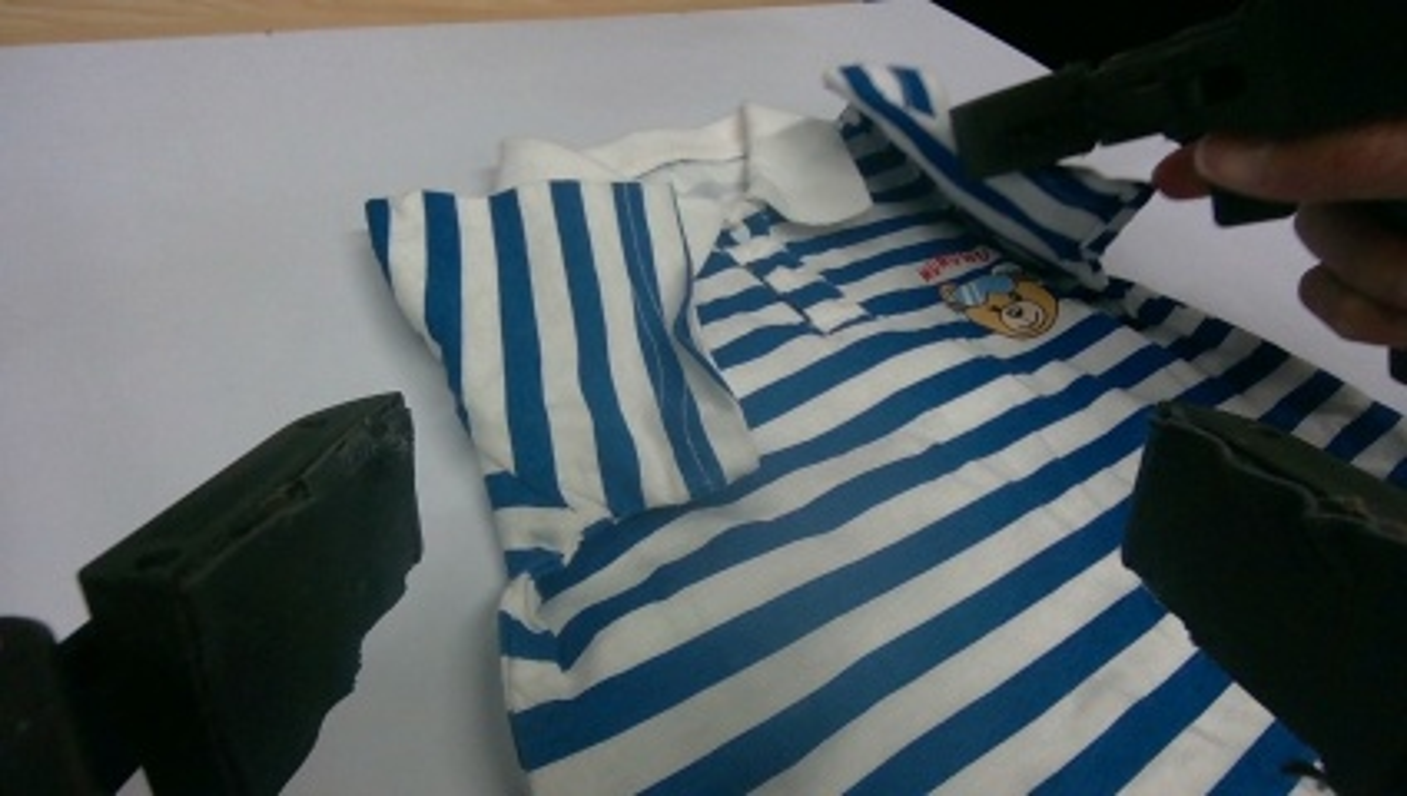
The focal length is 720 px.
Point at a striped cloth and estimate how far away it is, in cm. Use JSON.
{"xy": [808, 439], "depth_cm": 18.5}
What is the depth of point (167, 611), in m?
0.054
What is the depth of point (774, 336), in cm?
20.5
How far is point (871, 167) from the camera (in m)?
0.274
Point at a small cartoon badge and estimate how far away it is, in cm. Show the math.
Location: (1003, 300)
Endpoints: (968, 279), (1054, 322)
Span in pixels = sqrt((1054 - 968)^2 + (322 - 279)^2) = 96 px
Actual span ≈ 3.1 cm
Distance = focal length * actual span / span in pixels = 720 * 3.1 / 96 = 23.2 cm
